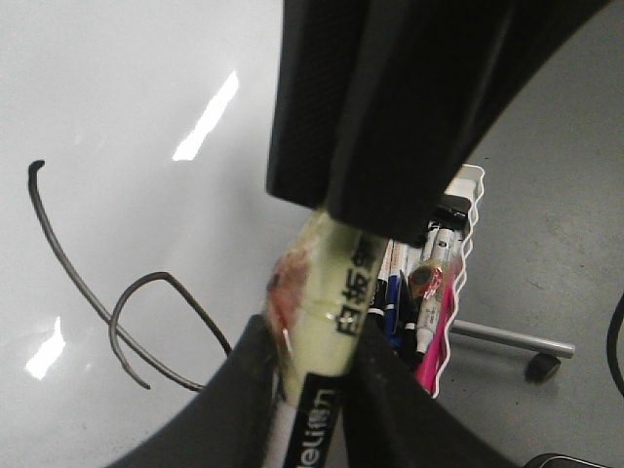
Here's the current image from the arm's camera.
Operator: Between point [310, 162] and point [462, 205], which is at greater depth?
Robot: point [462, 205]
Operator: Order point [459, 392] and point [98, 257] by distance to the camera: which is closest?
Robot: point [98, 257]
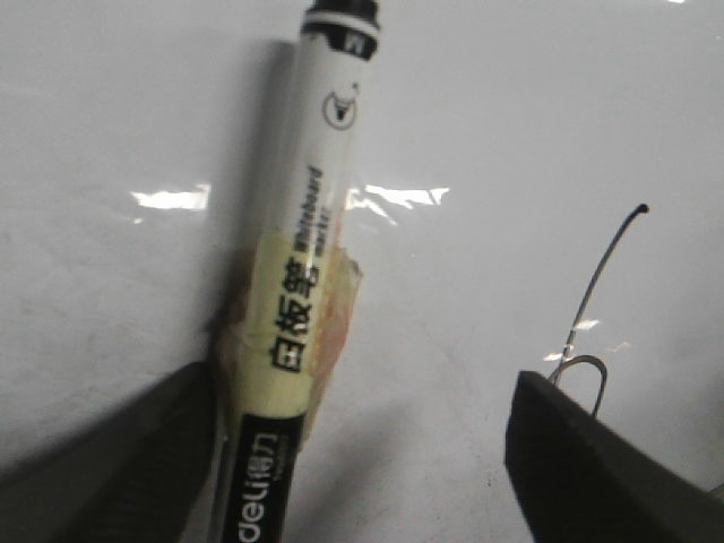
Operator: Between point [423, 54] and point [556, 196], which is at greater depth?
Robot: point [556, 196]
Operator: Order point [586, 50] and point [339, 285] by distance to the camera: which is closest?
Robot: point [339, 285]
